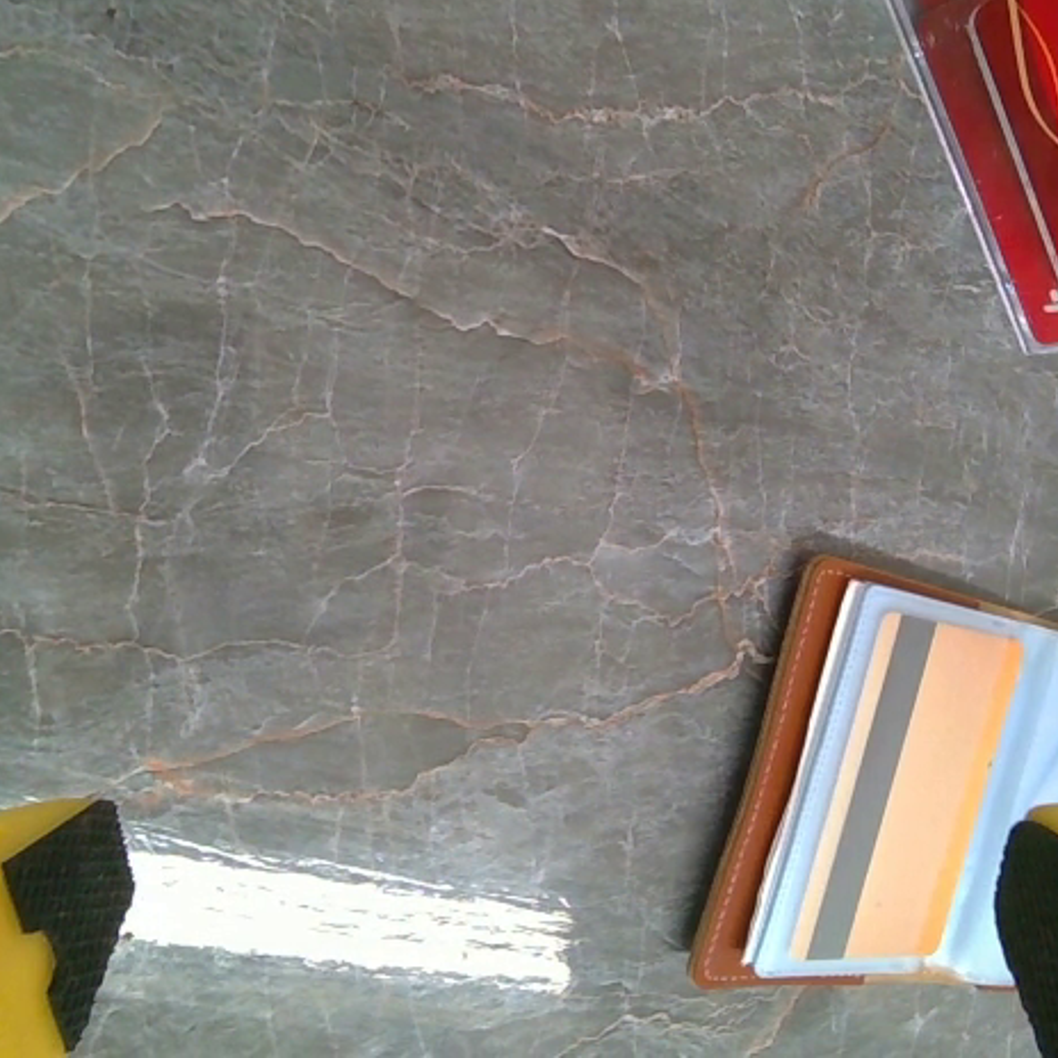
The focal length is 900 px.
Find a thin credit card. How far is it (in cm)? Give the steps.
Position in the image: (940, 680)
Edge pixels: (862, 955), (956, 626)
Size in pixels = sqrt((956 - 862)**2 + (955 - 626)**2) = 342 px
Real size ~ 8.5 cm
Distance = focal length * real size / size in pixels = 900 * 8.5 / 342 = 22.4 cm
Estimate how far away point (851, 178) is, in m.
0.201
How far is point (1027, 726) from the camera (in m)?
0.231
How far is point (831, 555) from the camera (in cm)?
21.4
